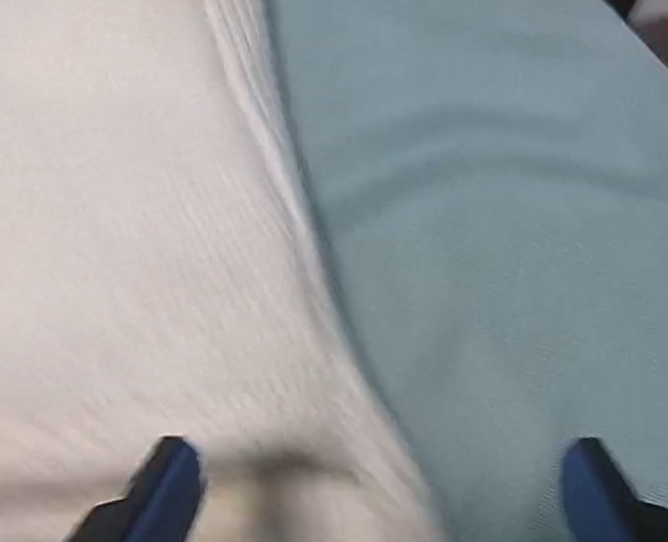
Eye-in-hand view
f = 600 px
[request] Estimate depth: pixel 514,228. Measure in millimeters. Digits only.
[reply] 222
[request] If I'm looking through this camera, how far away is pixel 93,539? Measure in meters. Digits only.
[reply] 0.080
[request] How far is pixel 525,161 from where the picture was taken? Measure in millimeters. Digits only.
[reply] 242
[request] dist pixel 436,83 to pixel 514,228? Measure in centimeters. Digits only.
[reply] 8.9
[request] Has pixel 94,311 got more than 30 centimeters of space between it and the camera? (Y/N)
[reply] N
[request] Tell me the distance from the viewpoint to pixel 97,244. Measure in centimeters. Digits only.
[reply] 17.9
